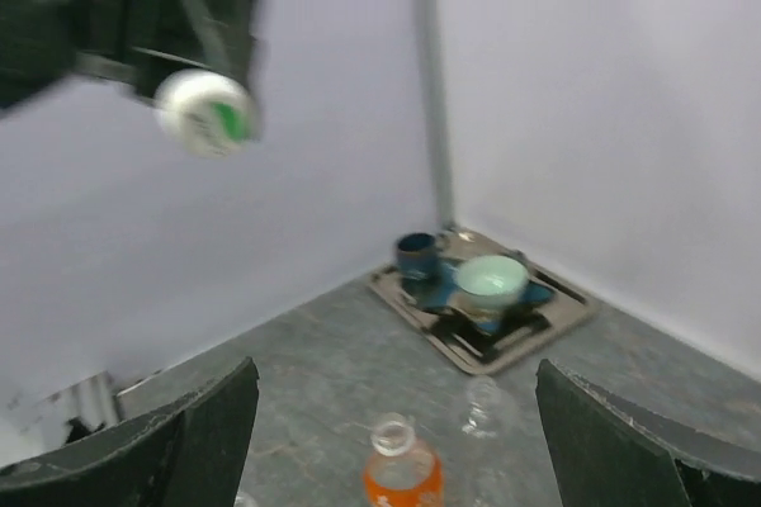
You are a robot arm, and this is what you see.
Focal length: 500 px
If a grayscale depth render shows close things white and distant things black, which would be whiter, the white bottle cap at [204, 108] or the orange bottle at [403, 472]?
the white bottle cap
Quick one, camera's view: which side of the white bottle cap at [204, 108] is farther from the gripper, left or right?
left
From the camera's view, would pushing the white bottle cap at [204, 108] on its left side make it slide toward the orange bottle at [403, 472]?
yes
